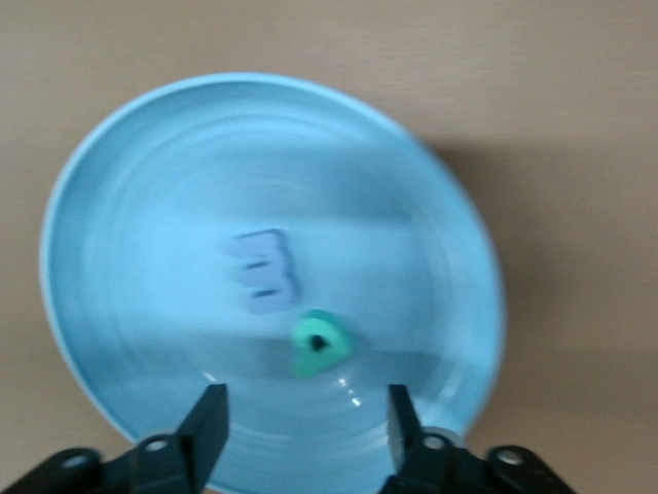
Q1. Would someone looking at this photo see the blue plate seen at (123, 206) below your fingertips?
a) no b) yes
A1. a) no

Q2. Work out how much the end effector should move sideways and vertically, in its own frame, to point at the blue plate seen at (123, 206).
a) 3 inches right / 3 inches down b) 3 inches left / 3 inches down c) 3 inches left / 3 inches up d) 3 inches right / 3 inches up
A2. c) 3 inches left / 3 inches up

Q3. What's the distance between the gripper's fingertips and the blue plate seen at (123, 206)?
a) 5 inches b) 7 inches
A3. a) 5 inches

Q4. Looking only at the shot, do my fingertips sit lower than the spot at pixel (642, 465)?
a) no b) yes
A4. a) no

